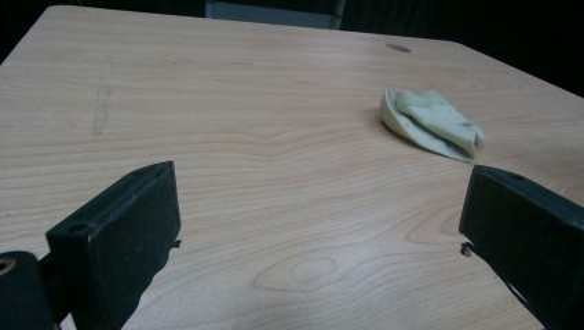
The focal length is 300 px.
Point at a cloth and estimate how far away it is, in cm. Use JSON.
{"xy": [420, 116], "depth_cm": 29.7}
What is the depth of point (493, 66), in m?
0.600
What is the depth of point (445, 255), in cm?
17.7
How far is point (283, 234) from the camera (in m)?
0.168
